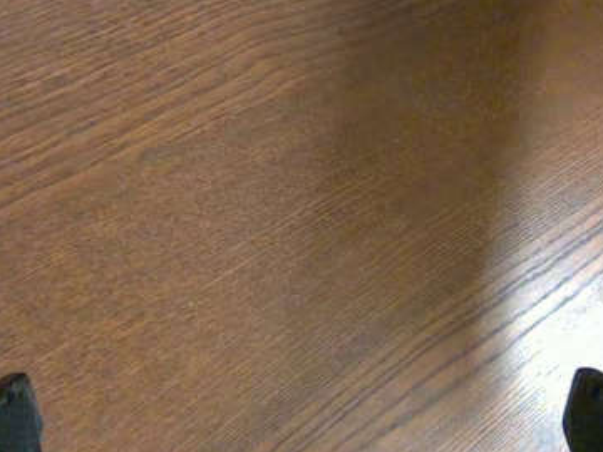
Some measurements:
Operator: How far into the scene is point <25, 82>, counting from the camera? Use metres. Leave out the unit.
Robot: 0.224
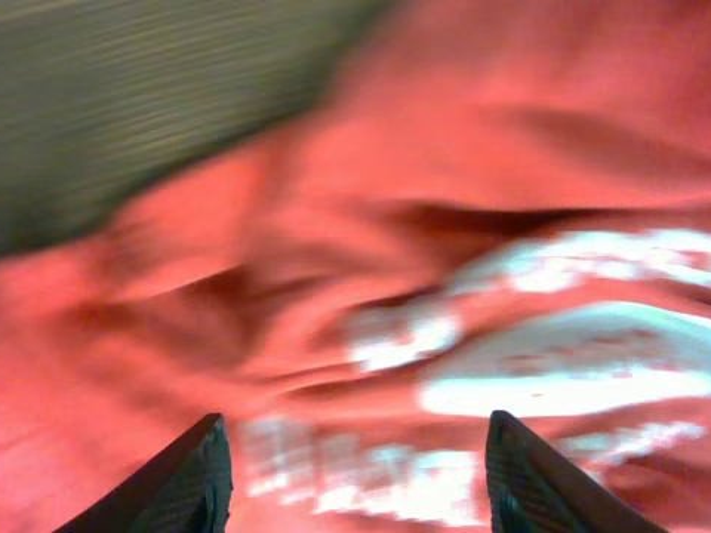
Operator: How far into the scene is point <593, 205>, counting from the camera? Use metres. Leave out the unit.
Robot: 0.200
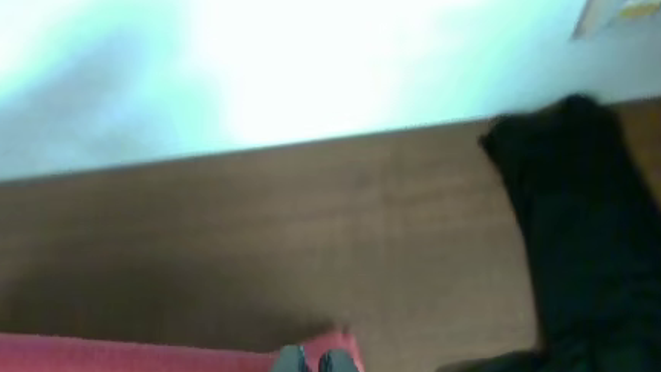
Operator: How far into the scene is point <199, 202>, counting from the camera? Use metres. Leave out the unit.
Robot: 0.639
